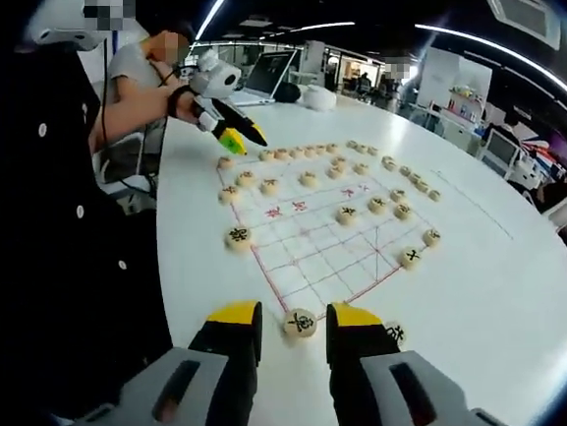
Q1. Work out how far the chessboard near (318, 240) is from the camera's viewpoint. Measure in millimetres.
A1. 226 mm

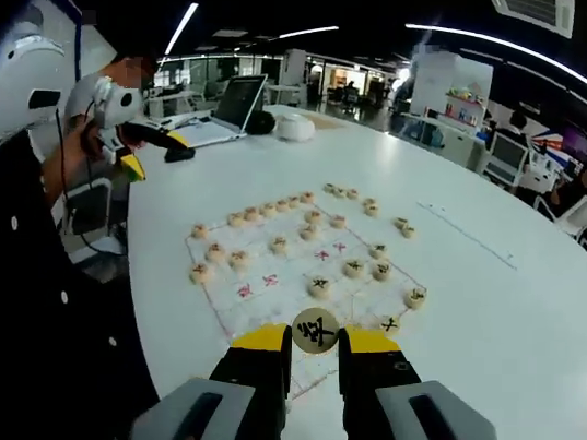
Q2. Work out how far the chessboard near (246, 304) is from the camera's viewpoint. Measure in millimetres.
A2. 254 mm

